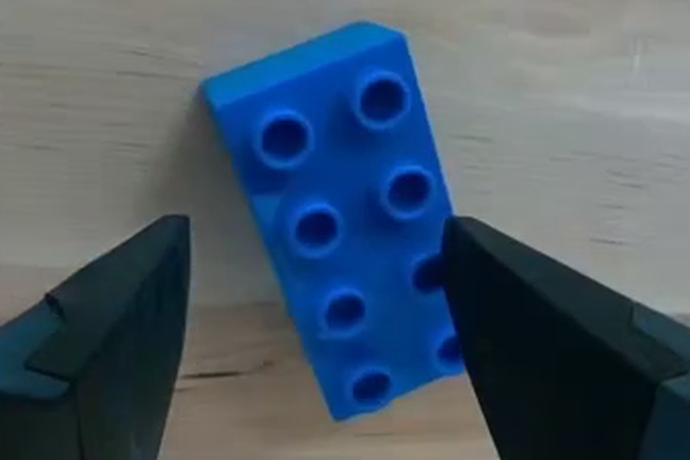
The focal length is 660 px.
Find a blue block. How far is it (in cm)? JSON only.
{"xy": [348, 215], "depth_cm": 10.9}
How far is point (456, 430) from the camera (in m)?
0.153
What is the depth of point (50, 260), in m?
0.125
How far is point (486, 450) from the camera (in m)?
0.156
